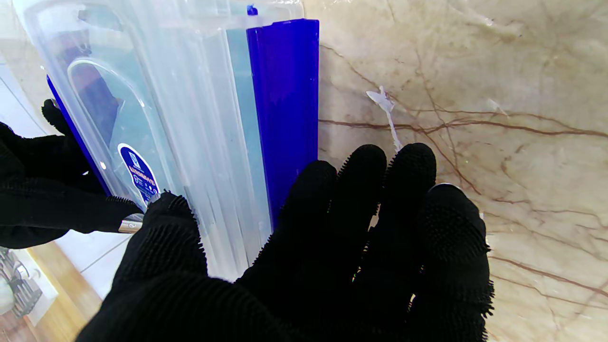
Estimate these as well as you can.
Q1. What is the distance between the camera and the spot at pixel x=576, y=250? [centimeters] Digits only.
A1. 9.5

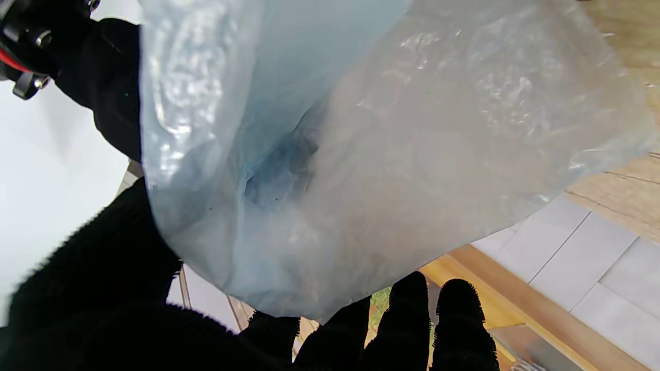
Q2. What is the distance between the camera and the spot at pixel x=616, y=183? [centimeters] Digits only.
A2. 24.5

